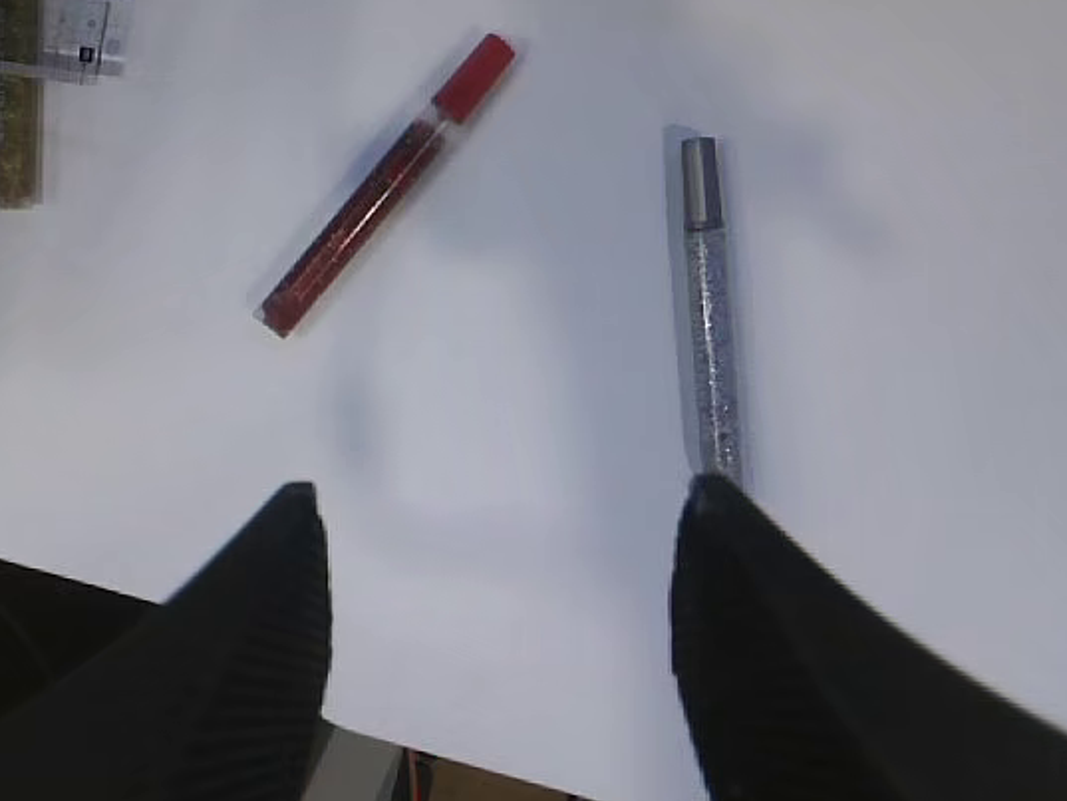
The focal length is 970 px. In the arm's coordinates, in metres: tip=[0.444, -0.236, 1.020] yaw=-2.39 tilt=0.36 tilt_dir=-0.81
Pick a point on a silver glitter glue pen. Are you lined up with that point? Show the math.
Silver glitter glue pen: at (706, 219)
Going straight down, the gripper lands at: (487, 326)
Offset right in the image: about 0.077 m
Offset up in the image: about 0.039 m
Image right, in the arm's axes = (cos(yaw), sin(yaw)) = (cos(-2.39), sin(-2.39)) = (-0.731, -0.683)
Image up, in the arm's axes = (-sin(yaw), cos(yaw)) = (0.683, -0.731)
Move = offset right * image right + offset up * image up = 0.077 * (-0.731, -0.683) + 0.039 * (0.683, -0.731) = (-0.030, -0.081) m
Goal = tip + move = (0.444, -0.236) + (-0.030, -0.081) = (0.414, -0.317) m
Distance to move = sqrt((-0.030)^2 + (-0.081)^2) = 0.086 m
Lined up (within 0.02 m)? 0.086 >= 0.02, so no
